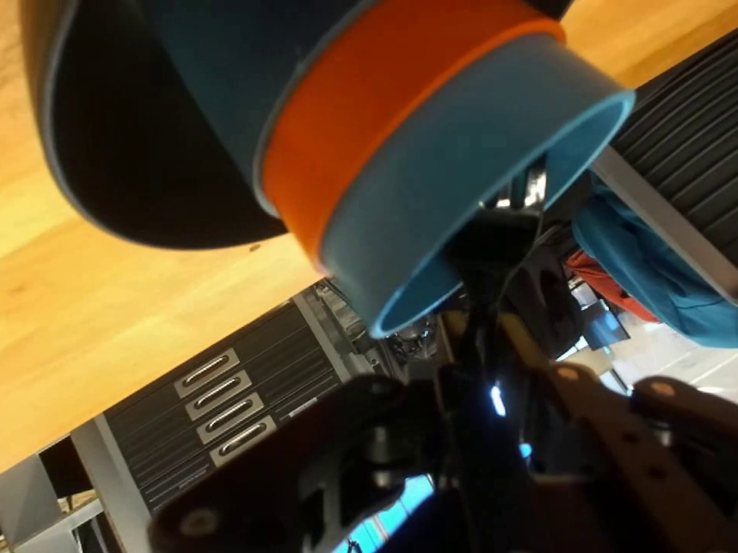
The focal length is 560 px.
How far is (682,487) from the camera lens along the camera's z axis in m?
0.081

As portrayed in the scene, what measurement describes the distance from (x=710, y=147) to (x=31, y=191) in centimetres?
66.6

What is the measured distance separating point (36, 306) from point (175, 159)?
0.502ft

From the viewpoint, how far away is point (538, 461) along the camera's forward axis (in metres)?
0.122

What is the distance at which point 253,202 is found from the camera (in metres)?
0.232

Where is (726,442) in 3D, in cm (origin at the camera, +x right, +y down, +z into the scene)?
(6.6, 3.0, 10.3)

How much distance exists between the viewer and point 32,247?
25.9 centimetres

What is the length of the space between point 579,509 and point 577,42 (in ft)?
1.263

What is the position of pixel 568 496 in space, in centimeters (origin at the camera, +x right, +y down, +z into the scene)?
(3.1, 3.4, 8.8)

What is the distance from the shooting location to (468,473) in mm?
85

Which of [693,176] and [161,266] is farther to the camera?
[693,176]

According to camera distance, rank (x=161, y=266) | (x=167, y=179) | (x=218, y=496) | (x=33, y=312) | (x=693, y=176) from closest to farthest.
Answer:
(x=218, y=496), (x=167, y=179), (x=33, y=312), (x=161, y=266), (x=693, y=176)

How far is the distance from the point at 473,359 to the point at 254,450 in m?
0.056

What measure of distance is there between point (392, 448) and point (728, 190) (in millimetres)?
652

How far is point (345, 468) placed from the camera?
112 mm

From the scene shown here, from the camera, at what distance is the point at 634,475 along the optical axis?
0.277 feet

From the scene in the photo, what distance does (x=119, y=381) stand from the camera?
0.491 metres

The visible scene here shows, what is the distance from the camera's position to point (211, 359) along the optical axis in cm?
160.9

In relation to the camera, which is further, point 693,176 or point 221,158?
point 693,176

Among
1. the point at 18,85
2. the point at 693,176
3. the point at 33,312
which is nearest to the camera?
the point at 18,85

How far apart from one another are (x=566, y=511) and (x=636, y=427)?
0.92 inches

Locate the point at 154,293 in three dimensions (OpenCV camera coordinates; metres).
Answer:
(-0.141, 0.011, 0.374)

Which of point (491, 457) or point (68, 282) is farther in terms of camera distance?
point (68, 282)
